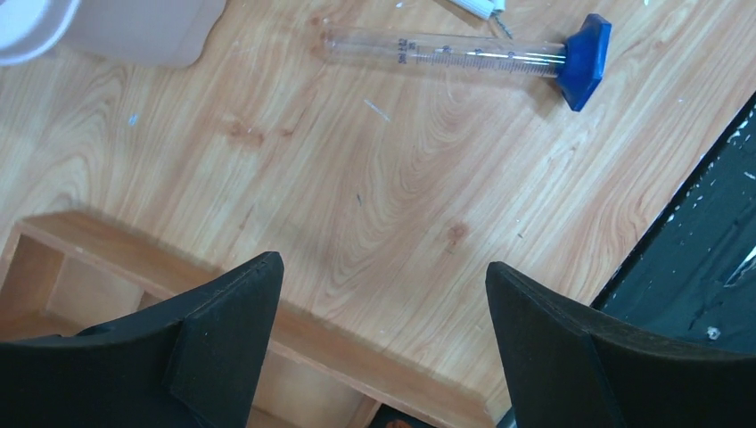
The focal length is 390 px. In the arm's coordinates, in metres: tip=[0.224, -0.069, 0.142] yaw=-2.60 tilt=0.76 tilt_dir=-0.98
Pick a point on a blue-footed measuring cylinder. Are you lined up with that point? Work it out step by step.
Blue-footed measuring cylinder: at (446, 55)
Where the gripper would land if lowered vertically: (393, 222)
Error right in the image ≈ 0.033 m
Error up in the image ≈ 0.115 m
Image right, in the arm's axes = (cos(yaw), sin(yaw)) = (cos(-2.60), sin(-2.60)) = (-0.857, -0.516)
Image up, in the arm's axes = (-sin(yaw), cos(yaw)) = (0.516, -0.857)
Move = error right * image right + error up * image up = 0.033 * (-0.857, -0.516) + 0.115 * (0.516, -0.857) = (0.031, -0.116) m
New position = tip + move = (0.224, -0.069) + (0.031, -0.116) = (0.255, -0.185) m
Length of the move = sqrt(0.031^2 + (-0.116)^2) = 0.120 m
Lined up (within 0.02 m)? 0.120 >= 0.02, so no
